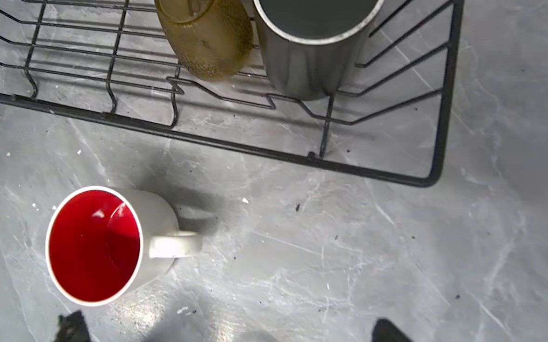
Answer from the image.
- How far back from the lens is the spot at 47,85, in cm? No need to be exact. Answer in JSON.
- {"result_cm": 33}
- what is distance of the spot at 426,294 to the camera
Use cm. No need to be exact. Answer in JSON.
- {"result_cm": 28}
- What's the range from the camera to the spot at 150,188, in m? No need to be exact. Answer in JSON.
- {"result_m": 0.31}
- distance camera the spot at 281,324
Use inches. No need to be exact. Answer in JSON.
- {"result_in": 11}
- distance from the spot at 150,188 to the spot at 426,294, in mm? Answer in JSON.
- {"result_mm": 260}
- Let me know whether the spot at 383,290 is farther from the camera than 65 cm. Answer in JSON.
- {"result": false}
